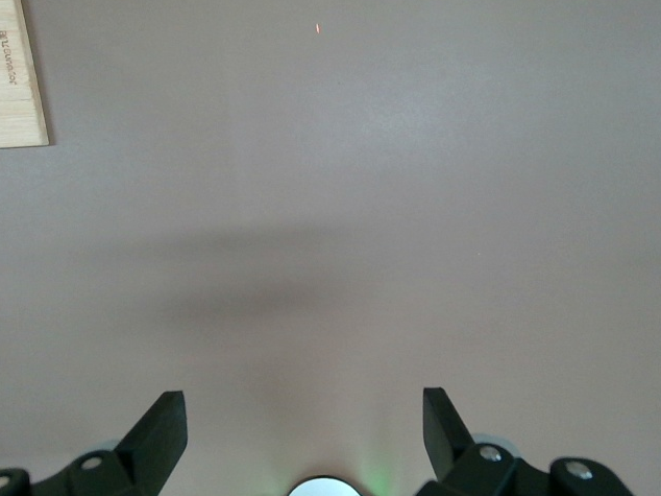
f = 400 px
Input: what's the real distance pixel (198, 70) to pixel (31, 284)
(Unit: millimetres) A rough figure will do. Tell me briefly.
Output: Around 437 mm.
Input: distance camera pixel (198, 70)
(Unit: millimetres) A rough figure will do. Answer in a sentence.
Output: It's roughly 583 mm from the lens.
Input: how far between pixel (104, 346) and pixel (224, 338)
(Unit: millimetres) A rough figure will do. Tell me briefly.
Output: About 203 mm, straight-line.
Input: what depth is pixel (104, 346) at
(Unit: millimetres) A rough figure will do. Tell me briefly.
Output: 670 mm or so.
Input: Which is nearer to us in this shot, pixel (224, 338) or pixel (293, 25)? Answer in a sentence.
Output: The closer one is pixel (293, 25).
